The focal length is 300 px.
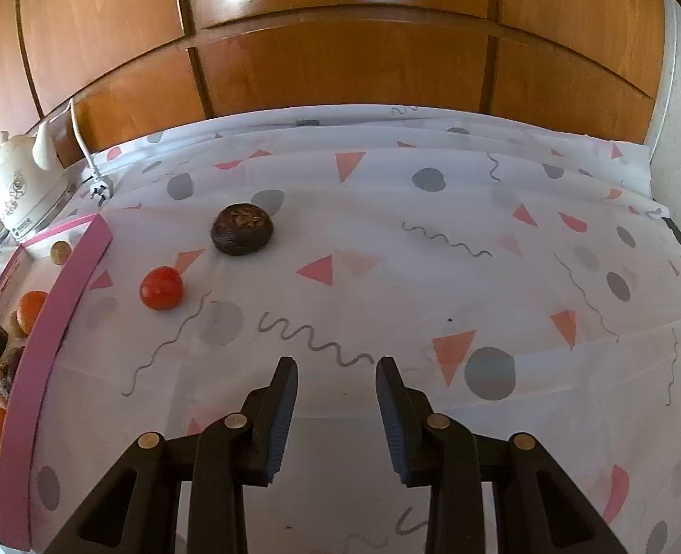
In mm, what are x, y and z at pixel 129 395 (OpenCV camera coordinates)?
(-122, 68, 127)

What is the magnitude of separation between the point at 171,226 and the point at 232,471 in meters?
0.23

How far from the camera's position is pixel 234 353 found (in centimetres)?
15.0

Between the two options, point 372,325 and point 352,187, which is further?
point 352,187

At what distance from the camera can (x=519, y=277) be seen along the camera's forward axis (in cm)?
17.6

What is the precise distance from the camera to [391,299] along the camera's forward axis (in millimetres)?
170

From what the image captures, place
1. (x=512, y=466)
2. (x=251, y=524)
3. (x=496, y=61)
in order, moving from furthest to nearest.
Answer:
(x=496, y=61) → (x=251, y=524) → (x=512, y=466)

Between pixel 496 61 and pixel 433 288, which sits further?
pixel 496 61

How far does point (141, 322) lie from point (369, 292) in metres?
0.15

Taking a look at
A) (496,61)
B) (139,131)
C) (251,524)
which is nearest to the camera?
(251,524)

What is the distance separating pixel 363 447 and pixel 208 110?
436 millimetres

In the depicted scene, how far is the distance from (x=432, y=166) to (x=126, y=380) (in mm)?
282

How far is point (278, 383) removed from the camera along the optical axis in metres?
0.10

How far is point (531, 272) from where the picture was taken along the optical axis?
7.01 inches

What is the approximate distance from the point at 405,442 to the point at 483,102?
16.61 inches

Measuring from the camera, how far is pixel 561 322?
15.0cm

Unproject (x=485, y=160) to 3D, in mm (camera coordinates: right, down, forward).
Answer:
(132, -107, 231)

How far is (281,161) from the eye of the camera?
24.2 centimetres

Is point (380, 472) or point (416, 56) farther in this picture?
point (416, 56)

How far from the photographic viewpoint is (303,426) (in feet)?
0.41

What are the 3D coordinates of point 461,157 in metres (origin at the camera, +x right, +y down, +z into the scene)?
(0.109, -0.108, 0.233)

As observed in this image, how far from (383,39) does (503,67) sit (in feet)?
0.54

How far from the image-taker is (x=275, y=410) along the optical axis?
0.08 m
